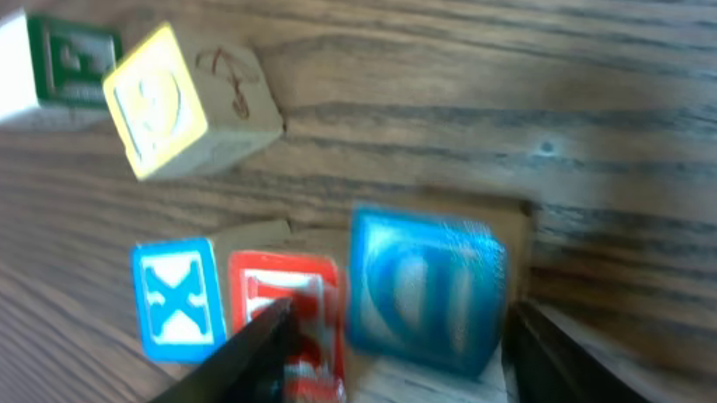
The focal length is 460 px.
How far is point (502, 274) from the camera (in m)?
0.082
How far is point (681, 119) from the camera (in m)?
0.096
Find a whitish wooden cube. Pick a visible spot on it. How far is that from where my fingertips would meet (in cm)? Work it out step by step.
Where the fingertips would meet: pixel (399, 324), depth ≈ 9.5 cm
Whitish wooden cube: pixel (185, 88), depth ≈ 11.2 cm
Forward = object depth - fingertip depth = 11.2 - 9.5 = 1.7 cm
Right of the fingertips ≈ -5.3 cm
Down from the fingertips ≈ -5.2 cm
Total distance = √(forward² + right² + down²) = √(1.7² + (-5.3)² + (-5.2)²) = 7.6 cm
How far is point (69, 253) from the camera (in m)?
0.182
